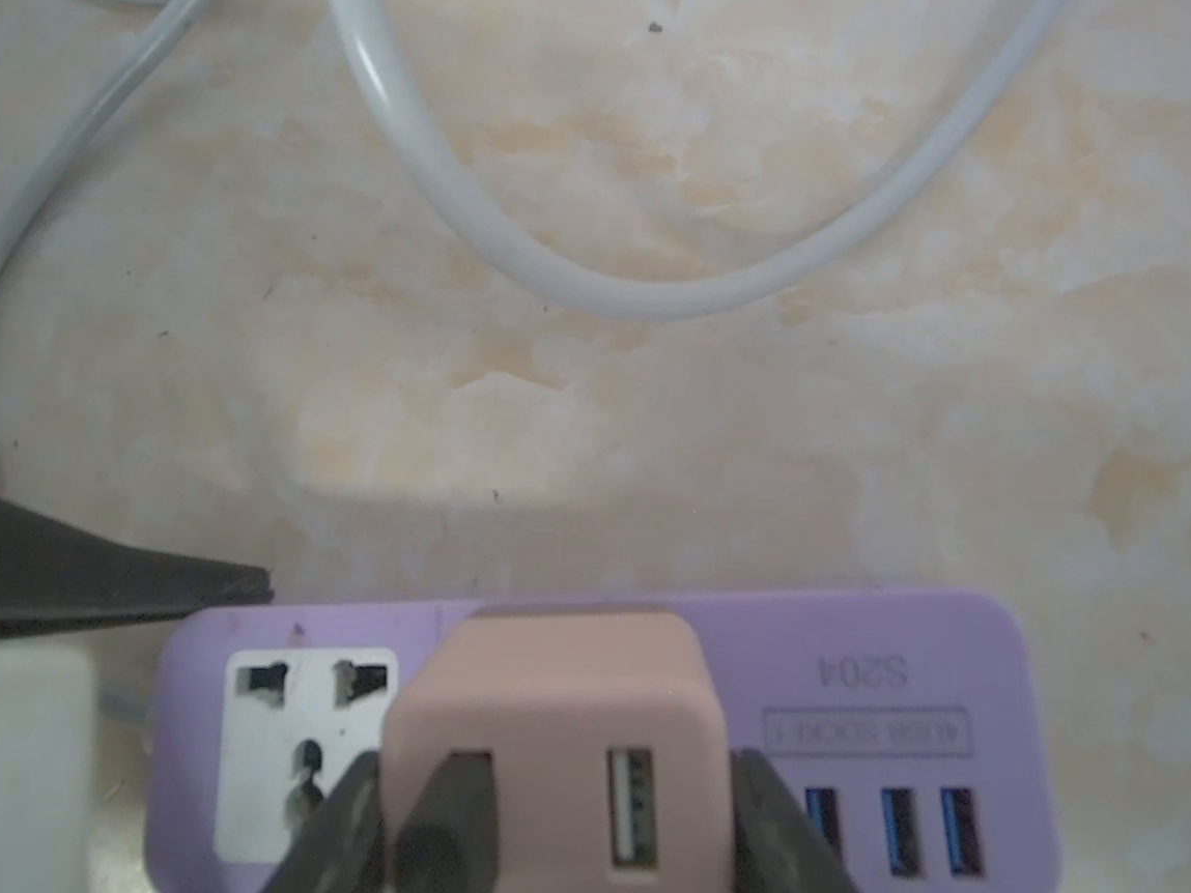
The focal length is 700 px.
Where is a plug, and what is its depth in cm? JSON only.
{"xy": [577, 695], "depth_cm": 7.9}
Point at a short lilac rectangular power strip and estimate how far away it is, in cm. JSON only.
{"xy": [874, 687], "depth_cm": 10.9}
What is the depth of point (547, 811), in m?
0.077
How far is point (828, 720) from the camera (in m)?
0.108
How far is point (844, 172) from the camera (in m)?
0.165
